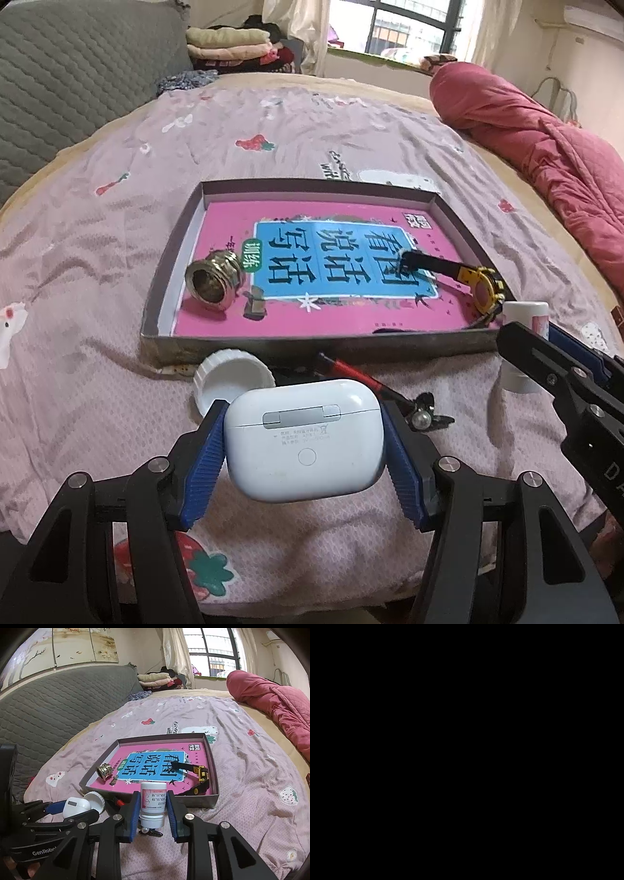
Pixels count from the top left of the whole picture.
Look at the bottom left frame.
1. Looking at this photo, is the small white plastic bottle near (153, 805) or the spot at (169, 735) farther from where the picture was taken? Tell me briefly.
The spot at (169, 735), it's more distant.
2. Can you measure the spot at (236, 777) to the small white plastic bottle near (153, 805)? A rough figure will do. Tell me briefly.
~216 millimetres
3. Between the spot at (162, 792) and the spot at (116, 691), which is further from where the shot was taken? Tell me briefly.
The spot at (116, 691) is the farther one.
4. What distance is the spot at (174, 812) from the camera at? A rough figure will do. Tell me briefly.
Looks like 83 millimetres.
